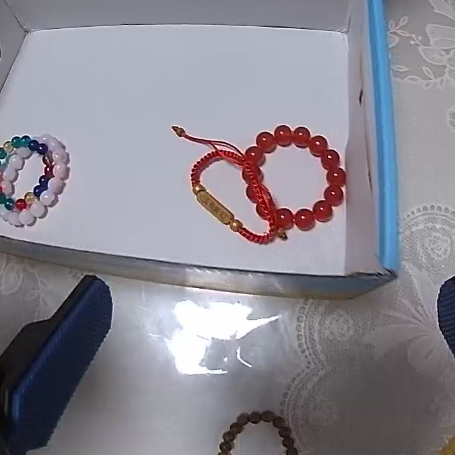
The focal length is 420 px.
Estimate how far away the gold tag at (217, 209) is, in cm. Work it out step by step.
Real span ≈ 3.1 cm
Endpoints: (197, 192), (231, 221)
Span in the image = √((231 - 197)² + (221 - 192)²) = 45 px
Distance = focal length × real span / span in the image = 420 × 3.1 / 45 = 28.9 cm
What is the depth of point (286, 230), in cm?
28.0
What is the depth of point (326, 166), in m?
0.294
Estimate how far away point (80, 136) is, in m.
0.310
